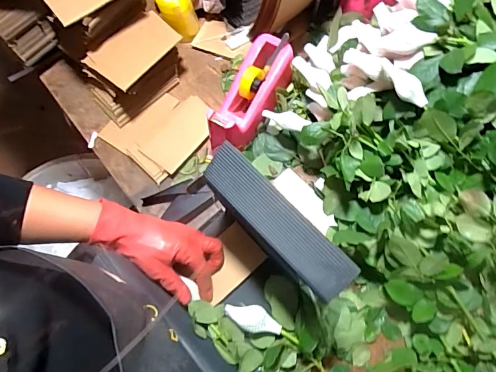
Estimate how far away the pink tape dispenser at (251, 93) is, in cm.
61.4
